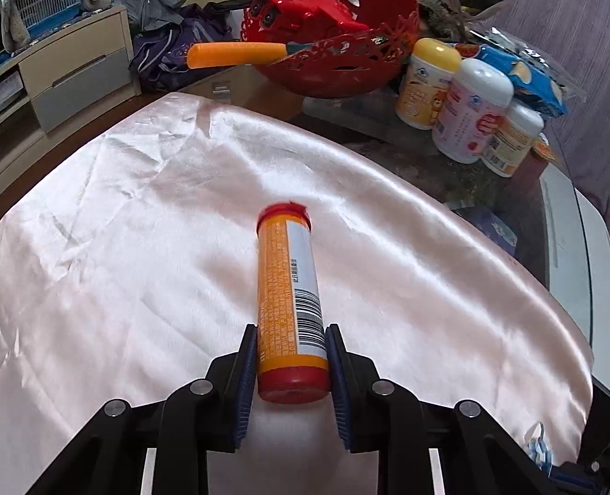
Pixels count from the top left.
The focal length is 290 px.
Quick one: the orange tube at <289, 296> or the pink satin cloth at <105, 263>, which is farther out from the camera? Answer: The pink satin cloth is the more distant one.
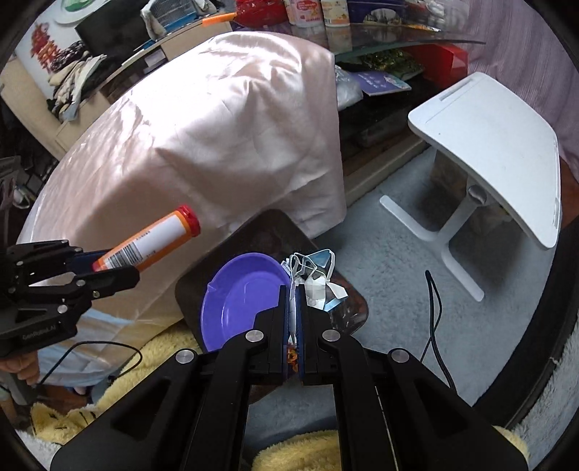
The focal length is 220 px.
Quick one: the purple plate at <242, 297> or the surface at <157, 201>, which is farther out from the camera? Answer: The surface at <157, 201> is the more distant one.
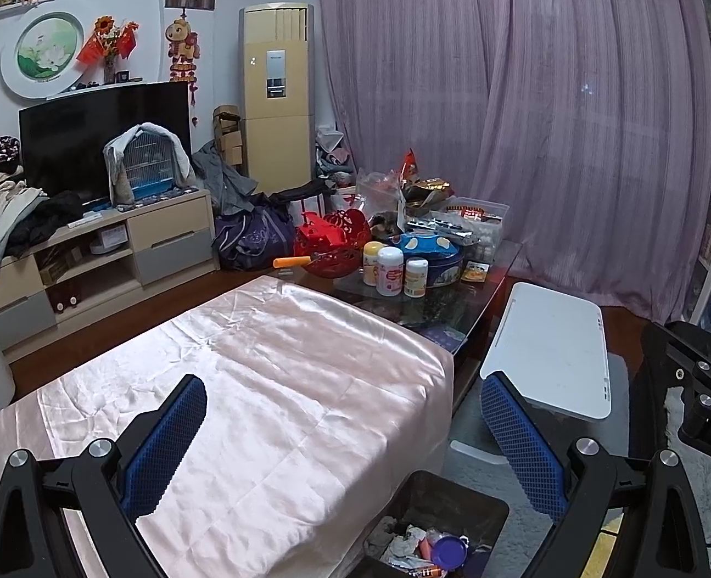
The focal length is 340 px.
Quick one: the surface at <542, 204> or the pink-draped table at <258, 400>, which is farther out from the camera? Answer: The surface at <542, 204> is the more distant one.
